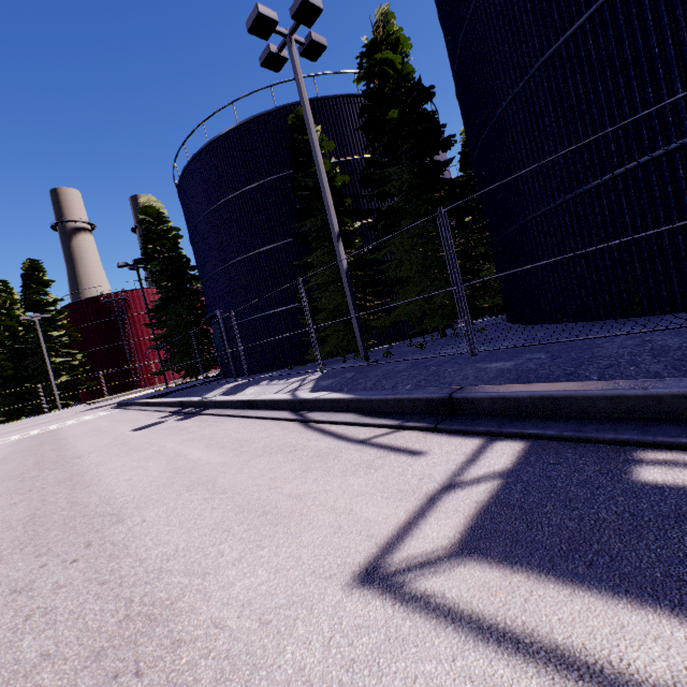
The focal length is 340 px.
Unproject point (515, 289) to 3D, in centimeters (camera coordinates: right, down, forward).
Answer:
(553, -174, 1102)

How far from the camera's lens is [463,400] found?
375 cm

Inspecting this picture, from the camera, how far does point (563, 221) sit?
8273 millimetres

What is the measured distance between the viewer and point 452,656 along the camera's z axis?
1261mm

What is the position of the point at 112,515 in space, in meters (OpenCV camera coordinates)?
(-2.31, 1.72, 3.43)

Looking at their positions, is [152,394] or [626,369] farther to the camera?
[152,394]

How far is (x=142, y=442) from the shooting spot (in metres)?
7.02

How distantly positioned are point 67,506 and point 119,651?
3295mm

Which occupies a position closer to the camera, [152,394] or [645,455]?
[645,455]

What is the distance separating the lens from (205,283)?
20781 mm

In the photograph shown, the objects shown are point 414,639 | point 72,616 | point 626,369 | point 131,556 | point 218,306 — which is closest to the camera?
point 414,639

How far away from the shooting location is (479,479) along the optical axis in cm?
246

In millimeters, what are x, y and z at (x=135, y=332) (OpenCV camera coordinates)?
(-25510, -1384, 42188)

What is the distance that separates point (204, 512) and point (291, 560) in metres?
1.33

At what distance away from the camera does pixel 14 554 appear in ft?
10.1

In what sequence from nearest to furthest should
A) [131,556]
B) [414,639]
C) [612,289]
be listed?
[414,639] → [131,556] → [612,289]

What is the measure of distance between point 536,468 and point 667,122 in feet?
24.3

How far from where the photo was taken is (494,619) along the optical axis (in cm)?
136

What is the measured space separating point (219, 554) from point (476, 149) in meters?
13.6

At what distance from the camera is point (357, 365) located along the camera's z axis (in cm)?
982

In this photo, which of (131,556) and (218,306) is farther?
(218,306)

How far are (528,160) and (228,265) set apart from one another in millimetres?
14527

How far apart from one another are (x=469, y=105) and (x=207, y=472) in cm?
1327
